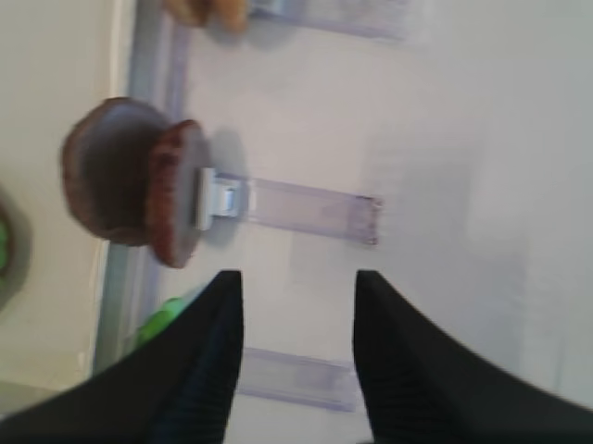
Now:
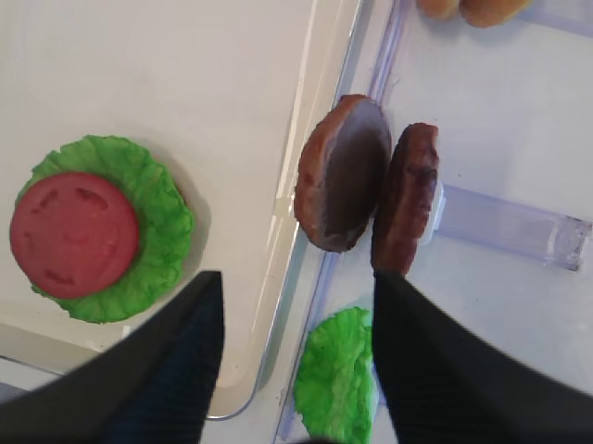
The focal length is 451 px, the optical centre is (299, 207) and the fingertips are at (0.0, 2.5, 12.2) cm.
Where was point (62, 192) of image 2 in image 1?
out of view
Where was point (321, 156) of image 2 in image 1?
[73, 153]
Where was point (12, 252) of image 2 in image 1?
out of view
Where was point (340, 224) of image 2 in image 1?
[127, 217]
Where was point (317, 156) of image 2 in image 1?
[69, 154]
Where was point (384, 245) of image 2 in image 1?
[147, 230]
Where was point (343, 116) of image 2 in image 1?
[95, 116]
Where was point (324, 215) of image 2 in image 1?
[97, 209]
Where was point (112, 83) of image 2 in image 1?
out of view
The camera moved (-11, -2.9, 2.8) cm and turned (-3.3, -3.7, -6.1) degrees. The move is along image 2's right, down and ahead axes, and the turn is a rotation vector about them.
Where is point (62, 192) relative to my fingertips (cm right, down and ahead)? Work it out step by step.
Same point in image 1: out of view, so can't triangulate
Depth ≈ 28.8 cm
Right of the camera = (x - centre x) × depth / focal length = (62 - 299) × 28.8 / 451 = -15.1 cm
Down from the camera = (y - centre y) × depth / focal length = (192 - 207) × 28.8 / 451 = -1.0 cm
From the fingertips = (right, down, depth) - fingertips = (-15.1, -1.0, 28.8) - (0.0, 2.5, 12.2) = (-15.1, -3.5, 16.6) cm
Between the fingers? no
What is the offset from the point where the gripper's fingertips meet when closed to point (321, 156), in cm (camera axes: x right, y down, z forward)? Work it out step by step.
Same point in image 1: (73, 153)
Lens distortion: small
With the camera's turn undone = (73, 153) rotated by (3.3, 3.7, 6.1) degrees = (114, 107)
Shift in x = 114 - 321 = -207 px
Pixels from centre = 114 - 299 = -185 px
Depth = (focal length × move right - pixels from centre × move ahead) / shift = (451 × (-11) - (-185) × 2.8) / (-207) = (-4961 - (-518)) / (-207) = -4443 / (-207) = 21.5 cm
Right of the camera = (x - centre x) × depth / focal length = (321 - 299) × 21.5 / 451 = 1.0 cm
Down from the camera = (y - centre y) × depth / focal length = (156 - 207) × 21.5 / 451 = -2.4 cm
From the fingertips = (right, down, depth) - fingertips = (1.0, -2.4, 21.5) - (0.0, 2.5, 12.2) = (1.0, -4.9, 9.3) cm
Between the fingers? no
